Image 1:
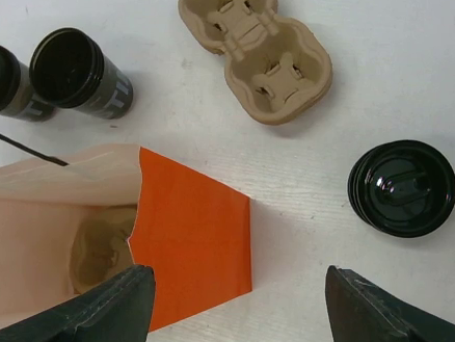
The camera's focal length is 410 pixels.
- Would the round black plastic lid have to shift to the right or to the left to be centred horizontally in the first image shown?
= left
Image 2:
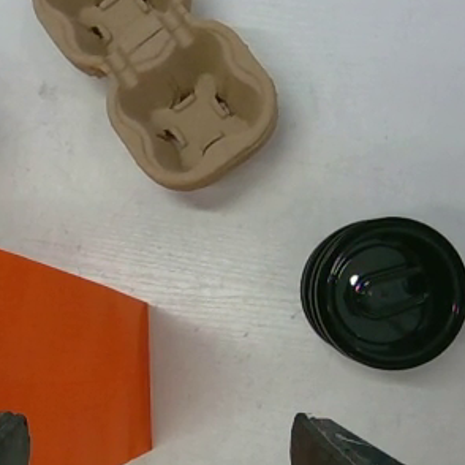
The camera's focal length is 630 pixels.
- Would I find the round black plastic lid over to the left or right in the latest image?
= right
